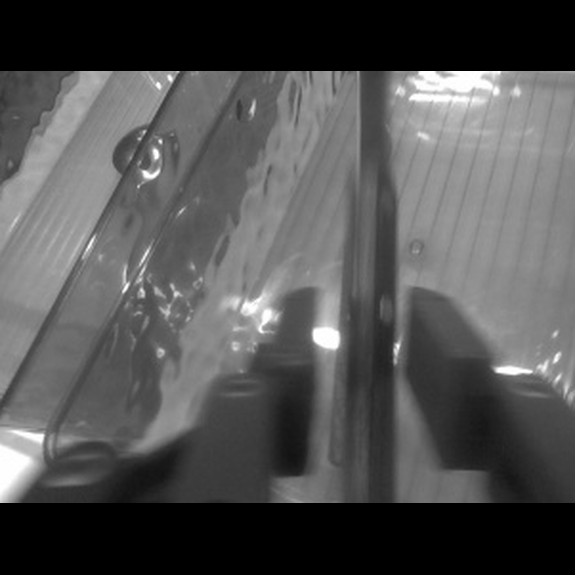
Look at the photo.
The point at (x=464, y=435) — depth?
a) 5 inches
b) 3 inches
b
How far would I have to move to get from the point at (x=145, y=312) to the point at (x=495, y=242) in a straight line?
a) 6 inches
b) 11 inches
a
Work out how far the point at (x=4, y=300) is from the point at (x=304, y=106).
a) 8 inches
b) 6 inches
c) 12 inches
a
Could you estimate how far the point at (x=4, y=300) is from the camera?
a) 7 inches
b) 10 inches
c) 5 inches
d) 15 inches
b
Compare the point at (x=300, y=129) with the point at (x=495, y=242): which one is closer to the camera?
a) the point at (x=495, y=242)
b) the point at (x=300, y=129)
a
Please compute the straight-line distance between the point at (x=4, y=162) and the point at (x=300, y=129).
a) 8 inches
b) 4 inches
a
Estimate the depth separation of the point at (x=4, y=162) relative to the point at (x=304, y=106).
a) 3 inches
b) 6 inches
a
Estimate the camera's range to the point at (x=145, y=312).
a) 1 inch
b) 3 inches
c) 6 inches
c
